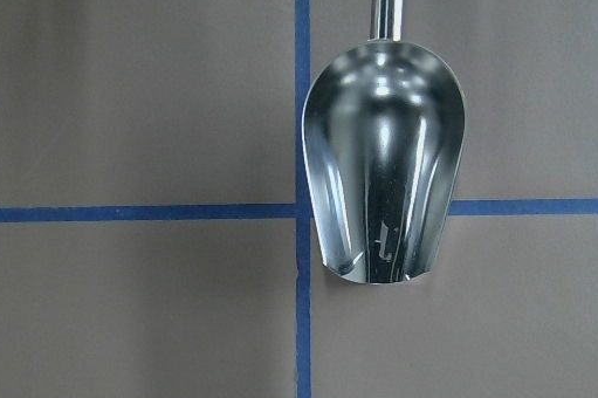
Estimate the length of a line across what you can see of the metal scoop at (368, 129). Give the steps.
True span ~ 9.6 cm
Opposite edges: (303, 129), (464, 129)
Span in pixels = 464 - 303 = 161 px
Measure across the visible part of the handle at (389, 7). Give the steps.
True span ~ 1.7 cm
Opposite edges: (373, 7), (402, 8)
Span in pixels = sqrt((402 - 373)**2 + (8 - 7)**2) = 29 px
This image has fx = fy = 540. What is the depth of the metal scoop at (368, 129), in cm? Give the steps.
Distance from the camera = focal length * true span / span in pixels = 540 * 9.6 / 161 = 32.2 cm
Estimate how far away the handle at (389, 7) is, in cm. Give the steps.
Distance from the camera = focal length * true span / span in pixels = 540 * 1.7 / 29 = 31.7 cm
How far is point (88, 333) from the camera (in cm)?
37.0
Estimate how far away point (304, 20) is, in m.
0.363
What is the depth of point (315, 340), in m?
0.362
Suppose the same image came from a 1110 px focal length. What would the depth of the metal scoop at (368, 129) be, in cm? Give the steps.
Distance from the camera = focal length * true span / span in pixels = 1110 * 9.6 / 161 = 66.2 cm
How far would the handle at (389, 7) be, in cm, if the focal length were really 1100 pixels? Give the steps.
Distance from the camera = focal length * true span / span in pixels = 1100 * 1.7 / 29 = 64.5 cm
